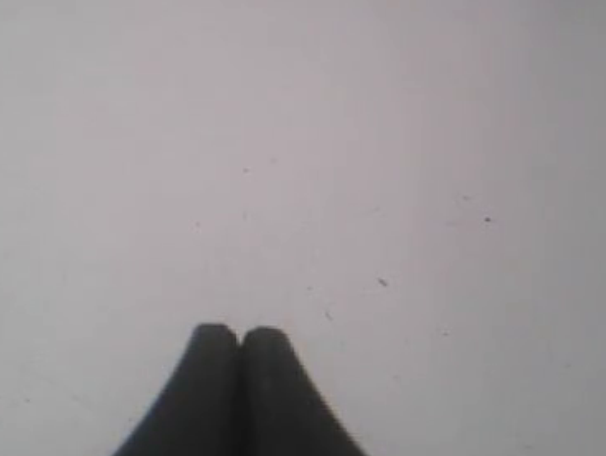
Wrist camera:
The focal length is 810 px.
The spot at pixel column 544, row 9 sits 654 mm from the camera.
Relative to the camera, the spot at pixel column 30, row 129 sits at a depth of 450 mm.
The spot at pixel column 106, row 248 lies at a distance from the spot at pixel column 299, row 9 of about 308 mm.
